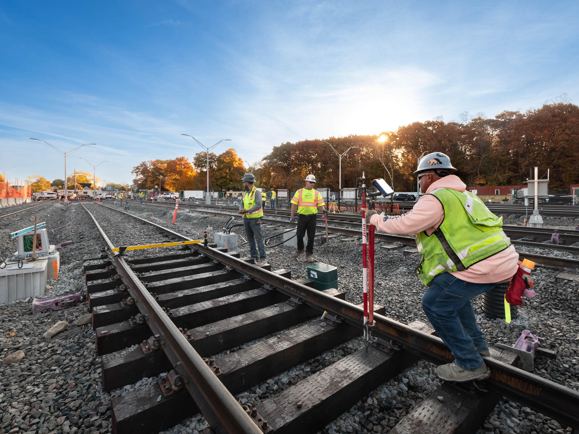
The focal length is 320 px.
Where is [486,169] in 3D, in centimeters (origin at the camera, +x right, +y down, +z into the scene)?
(3073, -734, 4879)

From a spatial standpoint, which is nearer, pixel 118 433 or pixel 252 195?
pixel 118 433

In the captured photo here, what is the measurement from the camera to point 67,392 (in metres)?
2.66

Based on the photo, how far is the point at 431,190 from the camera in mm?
2202

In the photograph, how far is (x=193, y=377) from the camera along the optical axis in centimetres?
235

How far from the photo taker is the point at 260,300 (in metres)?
4.17

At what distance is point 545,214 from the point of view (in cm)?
1665

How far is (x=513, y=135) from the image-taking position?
4476 centimetres

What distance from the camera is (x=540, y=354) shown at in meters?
2.96

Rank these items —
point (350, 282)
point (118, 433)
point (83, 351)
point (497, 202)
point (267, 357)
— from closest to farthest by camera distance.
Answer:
point (118, 433) → point (267, 357) → point (83, 351) → point (350, 282) → point (497, 202)

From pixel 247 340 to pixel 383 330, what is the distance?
139 cm

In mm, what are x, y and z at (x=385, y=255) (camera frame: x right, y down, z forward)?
(2160, 860, 7088)

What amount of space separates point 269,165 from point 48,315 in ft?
207

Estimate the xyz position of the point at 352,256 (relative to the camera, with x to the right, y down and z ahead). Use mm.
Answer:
(1499, 927, 7514)

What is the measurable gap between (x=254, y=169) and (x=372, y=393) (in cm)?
7110

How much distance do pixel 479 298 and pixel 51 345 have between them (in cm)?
532

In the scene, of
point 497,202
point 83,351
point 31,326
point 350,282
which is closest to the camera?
point 83,351

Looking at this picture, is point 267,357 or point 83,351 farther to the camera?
point 83,351

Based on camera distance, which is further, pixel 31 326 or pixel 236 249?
pixel 236 249

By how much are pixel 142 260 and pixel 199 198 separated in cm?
5880

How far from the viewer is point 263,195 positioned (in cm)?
2779

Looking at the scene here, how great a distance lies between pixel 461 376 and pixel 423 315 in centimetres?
180

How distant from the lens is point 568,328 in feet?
11.8
